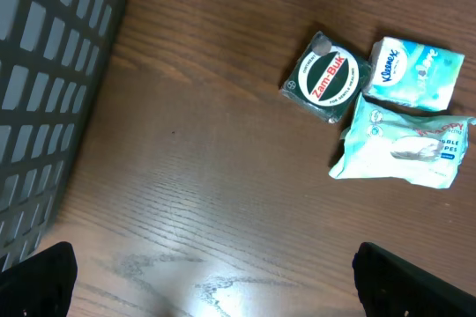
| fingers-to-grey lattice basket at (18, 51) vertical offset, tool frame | 0.057 m up. |
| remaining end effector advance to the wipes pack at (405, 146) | 0.167 m. |
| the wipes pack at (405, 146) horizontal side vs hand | Right. |
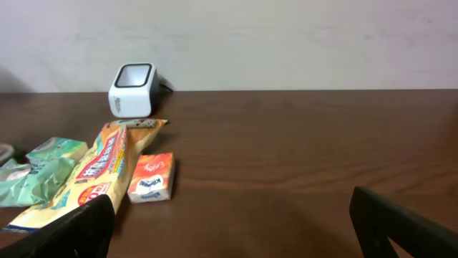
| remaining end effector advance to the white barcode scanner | 0.397 m. |
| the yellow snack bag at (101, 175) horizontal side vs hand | Left. |
